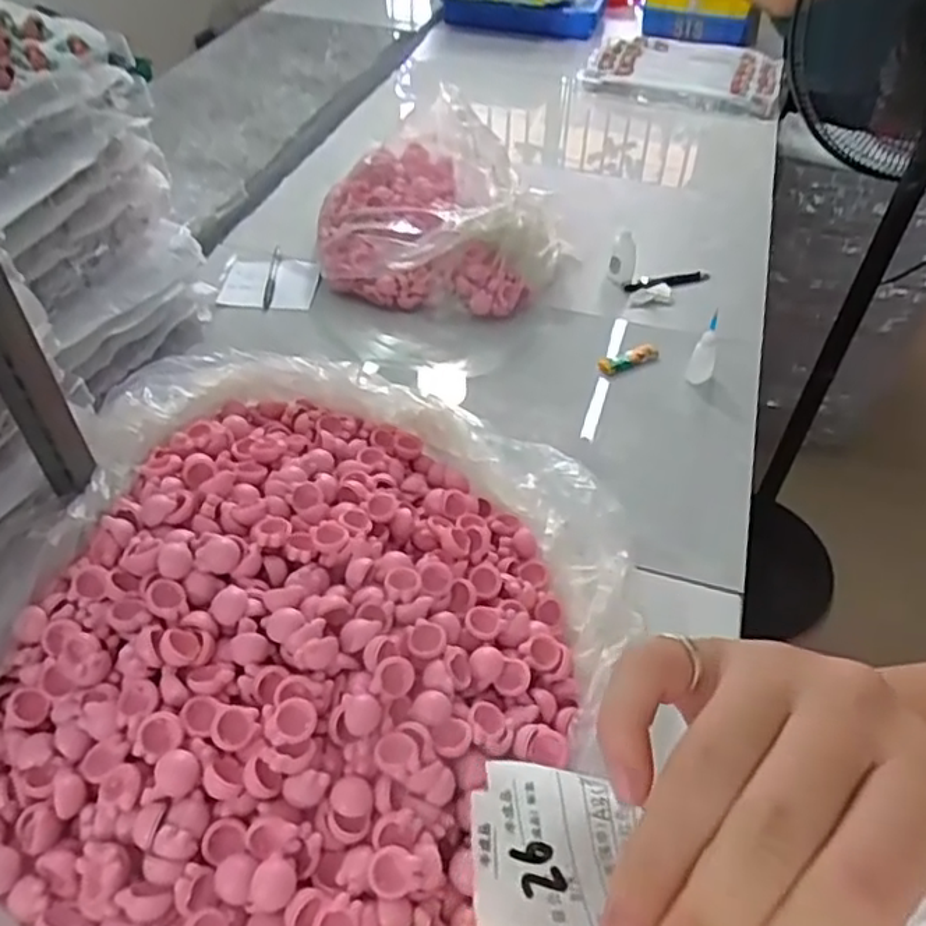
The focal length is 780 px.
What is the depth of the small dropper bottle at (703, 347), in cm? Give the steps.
Endpoints: (717, 311), (695, 385)
Actual span ≈ 9.4 cm
Span in pixels = √((717 - 695)² + (385 - 311)²) = 77 px
Distance = focal length × actual span / span in pixels = 780 × 9.4 / 77 = 95.2 cm
